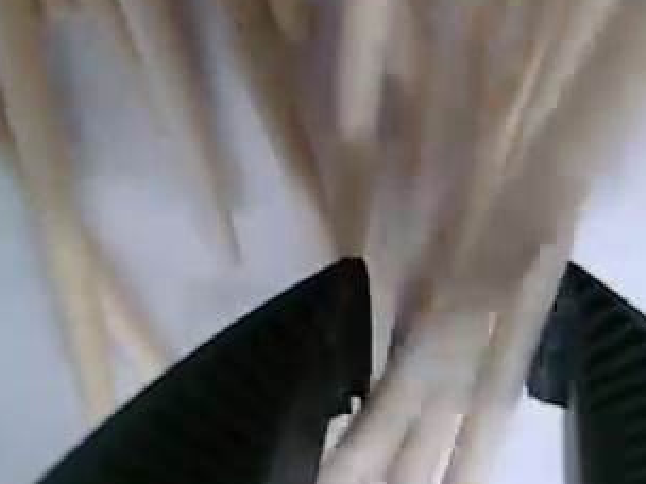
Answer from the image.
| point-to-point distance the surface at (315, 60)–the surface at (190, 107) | 1.8 cm |
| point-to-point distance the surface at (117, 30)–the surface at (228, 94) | 1.5 cm |
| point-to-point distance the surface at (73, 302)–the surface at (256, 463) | 6.0 cm |
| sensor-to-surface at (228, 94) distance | 12.6 cm |
